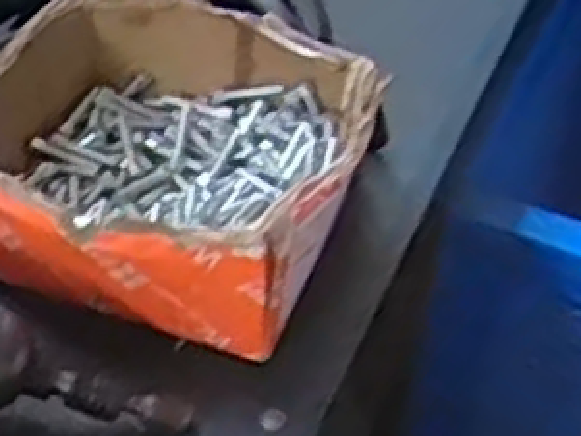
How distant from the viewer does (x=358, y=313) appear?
0.565 meters

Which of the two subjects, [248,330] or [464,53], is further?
[464,53]

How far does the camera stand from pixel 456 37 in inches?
38.70

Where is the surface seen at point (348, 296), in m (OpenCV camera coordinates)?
(0.026, 0.036, 0.563)

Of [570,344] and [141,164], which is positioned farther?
[570,344]

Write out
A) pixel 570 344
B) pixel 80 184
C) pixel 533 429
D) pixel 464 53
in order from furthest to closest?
pixel 464 53, pixel 533 429, pixel 570 344, pixel 80 184

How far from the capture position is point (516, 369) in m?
0.810

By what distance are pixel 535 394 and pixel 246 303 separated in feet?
1.240

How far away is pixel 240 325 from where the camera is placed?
50.5 cm

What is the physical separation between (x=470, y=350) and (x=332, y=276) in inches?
11.13

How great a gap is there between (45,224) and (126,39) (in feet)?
0.463

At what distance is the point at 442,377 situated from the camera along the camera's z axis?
842mm

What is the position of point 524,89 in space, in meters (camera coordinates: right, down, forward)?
(0.233, -0.130, 1.242)

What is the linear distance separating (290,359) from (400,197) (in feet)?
0.400

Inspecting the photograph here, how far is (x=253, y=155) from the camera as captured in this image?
562mm

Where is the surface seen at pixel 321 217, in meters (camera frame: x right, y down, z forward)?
(0.012, 0.000, 0.494)

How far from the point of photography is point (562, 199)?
56.52 inches

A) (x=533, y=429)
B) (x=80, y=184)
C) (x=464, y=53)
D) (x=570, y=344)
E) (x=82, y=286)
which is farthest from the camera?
(x=464, y=53)

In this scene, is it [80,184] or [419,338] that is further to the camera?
[419,338]

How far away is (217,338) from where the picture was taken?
0.517 metres

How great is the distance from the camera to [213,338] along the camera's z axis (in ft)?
1.696

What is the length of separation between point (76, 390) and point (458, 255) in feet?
1.062

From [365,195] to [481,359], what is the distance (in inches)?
10.49
